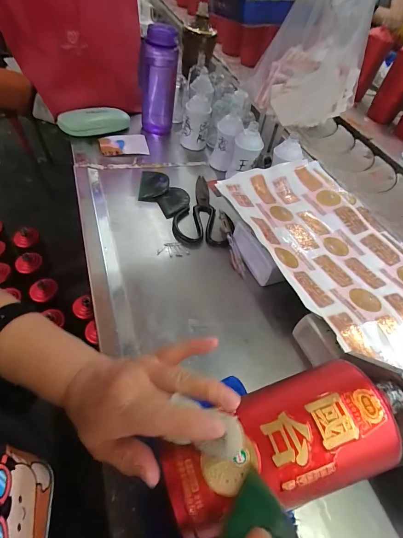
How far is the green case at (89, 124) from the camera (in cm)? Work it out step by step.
Edge pixels: (56, 124), (130, 120)
Real size ≈ 15.8 cm
Apparent size = sqrt((130 - 56)^2 + (124 - 120)^2) = 74 px
Focal length ≈ 310 px
Distance from the camera = focal length * real size / apparent size = 310 * 15.8 / 74 = 66.2 cm
